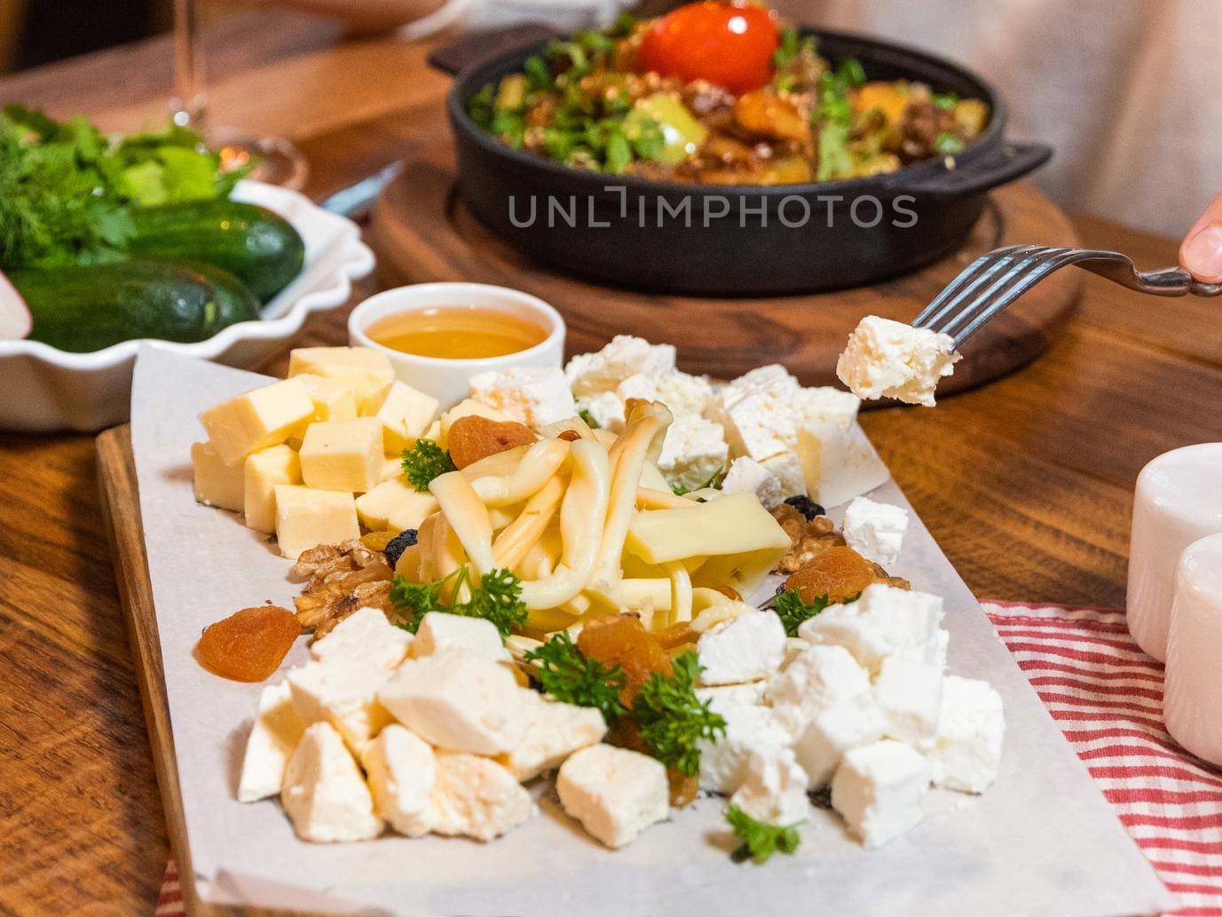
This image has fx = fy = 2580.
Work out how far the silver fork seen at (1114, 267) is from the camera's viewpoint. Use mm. 783mm
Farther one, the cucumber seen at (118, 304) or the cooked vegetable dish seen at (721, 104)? The cooked vegetable dish
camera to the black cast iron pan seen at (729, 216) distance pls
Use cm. 85.8cm
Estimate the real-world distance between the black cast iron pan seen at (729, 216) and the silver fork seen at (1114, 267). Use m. 0.139m
